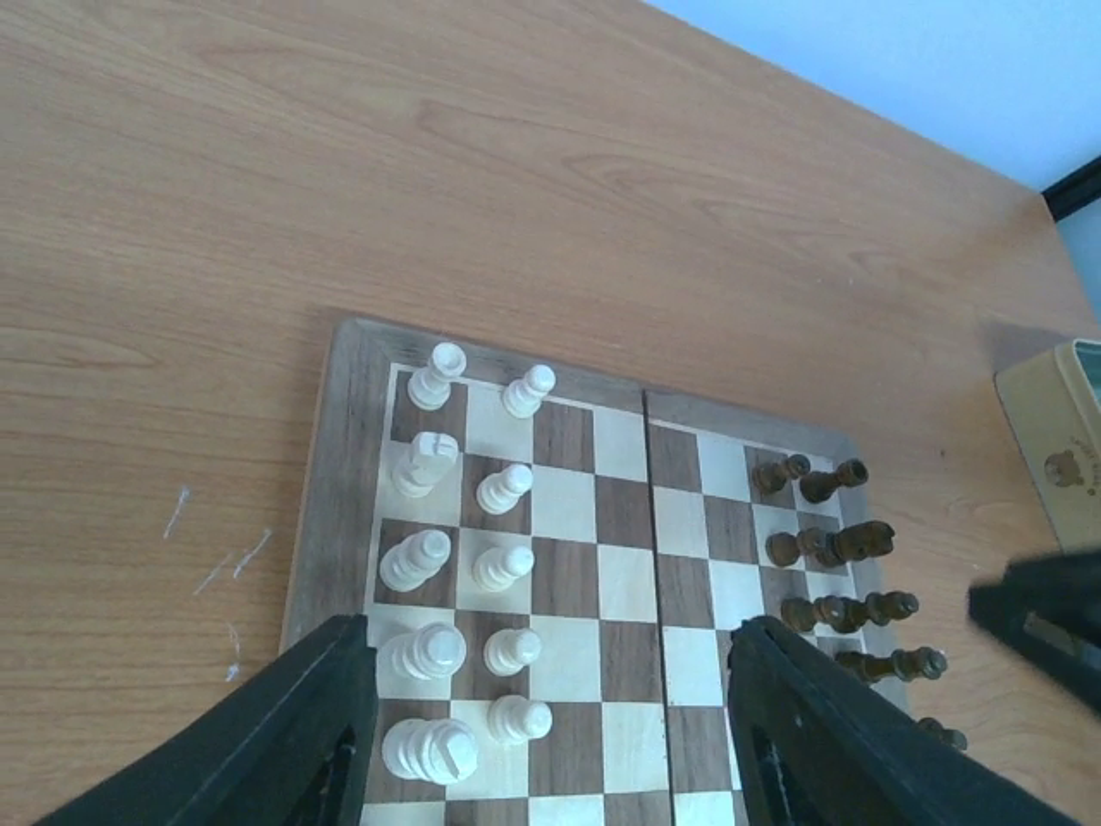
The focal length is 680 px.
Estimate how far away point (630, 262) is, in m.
0.393
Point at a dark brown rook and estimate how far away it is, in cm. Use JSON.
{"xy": [816, 486], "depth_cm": 34.1}
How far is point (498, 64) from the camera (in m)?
0.411
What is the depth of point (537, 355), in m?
0.337
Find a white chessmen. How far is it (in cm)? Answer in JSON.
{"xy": [430, 386], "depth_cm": 26.1}
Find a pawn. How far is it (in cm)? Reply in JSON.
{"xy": [518, 718], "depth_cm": 21.8}
